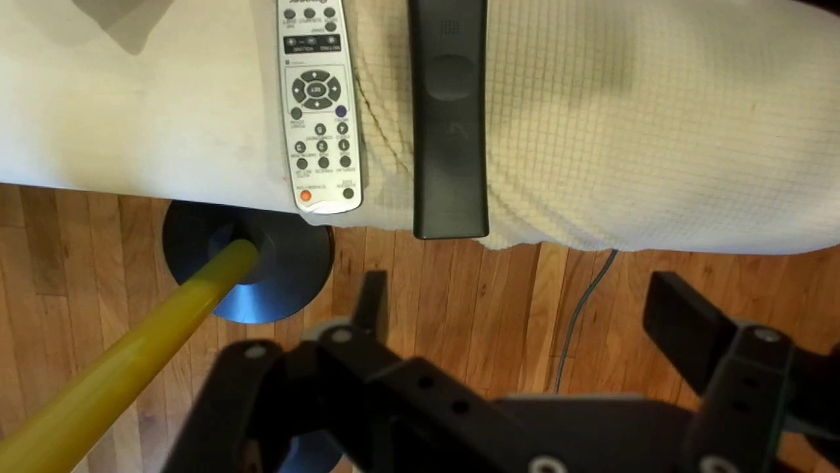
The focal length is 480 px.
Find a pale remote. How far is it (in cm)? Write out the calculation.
Pixel: (320, 119)
Opposite edges: (282, 110), (353, 101)
Size in pixels = √((353 − 282)² + (110 − 101)²) = 72 px
Physical size ≈ 4.6 cm
Distance = focal length × physical size ÷ size in pixels = 480 × 4.6 ÷ 72 = 30.7 cm
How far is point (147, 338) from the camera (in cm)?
58.4
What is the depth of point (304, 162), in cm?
31.6
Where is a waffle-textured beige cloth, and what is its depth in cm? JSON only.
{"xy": [657, 132], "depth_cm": 34.4}
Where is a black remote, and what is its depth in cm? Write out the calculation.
Pixel: (451, 165)
Opposite edges: (413, 119), (484, 119)
Size in pixels = 484 − 413 = 71 px
Physical size ≈ 4.7 cm
Distance = focal length × physical size ÷ size in pixels = 480 × 4.7 ÷ 71 = 31.8 cm
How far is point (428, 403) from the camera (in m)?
0.086
